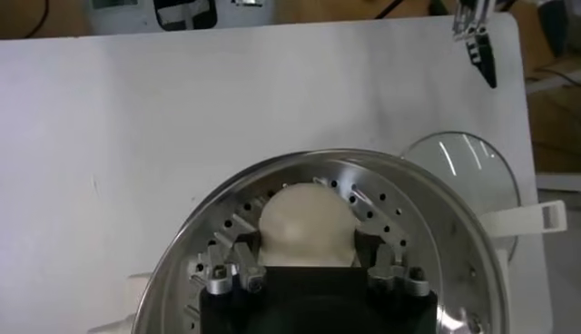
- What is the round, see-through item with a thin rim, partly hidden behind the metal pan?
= A glass lid
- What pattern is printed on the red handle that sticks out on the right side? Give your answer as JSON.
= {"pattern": null, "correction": "The handle sticking out on the right is white, not red, and no printed pattern is visible on it."}
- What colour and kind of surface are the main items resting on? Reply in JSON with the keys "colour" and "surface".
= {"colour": "white", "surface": "table"}
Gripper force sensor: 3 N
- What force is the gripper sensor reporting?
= 3 N
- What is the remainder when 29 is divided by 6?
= The remainder is 5, because 6 times 4 is 24 and 29 minus 24 is 5.
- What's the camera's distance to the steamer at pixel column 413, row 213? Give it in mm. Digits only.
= 300
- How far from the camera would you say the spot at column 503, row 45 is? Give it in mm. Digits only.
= 548
